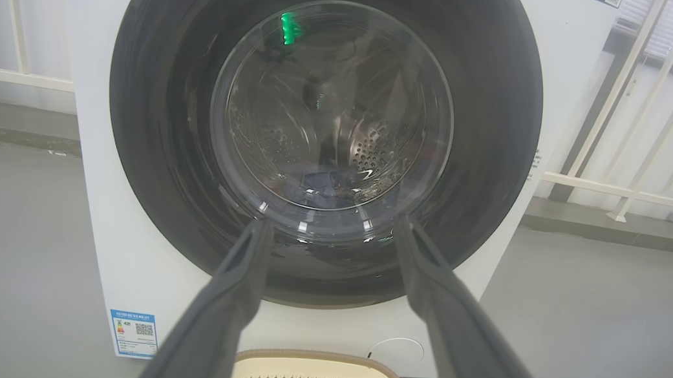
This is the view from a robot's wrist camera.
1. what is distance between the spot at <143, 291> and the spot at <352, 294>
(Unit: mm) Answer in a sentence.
As the crow flies, the spot at <143, 291> to the spot at <352, 294> is 311 mm.
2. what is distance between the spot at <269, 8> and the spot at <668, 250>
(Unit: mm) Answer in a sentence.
As the crow flies, the spot at <269, 8> to the spot at <668, 250> is 2162 mm.
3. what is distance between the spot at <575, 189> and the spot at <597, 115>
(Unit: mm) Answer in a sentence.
As the crow flies, the spot at <575, 189> to the spot at <597, 115> is 396 mm.
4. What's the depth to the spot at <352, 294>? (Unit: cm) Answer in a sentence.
Looking through the camera, the spot at <352, 294> is about 44.1 cm away.
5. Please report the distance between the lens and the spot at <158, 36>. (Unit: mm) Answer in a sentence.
The distance from the camera to the spot at <158, 36> is 305 mm.
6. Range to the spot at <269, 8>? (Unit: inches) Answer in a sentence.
From the viewpoint of this photo, the spot at <269, 8> is 12.5 in away.
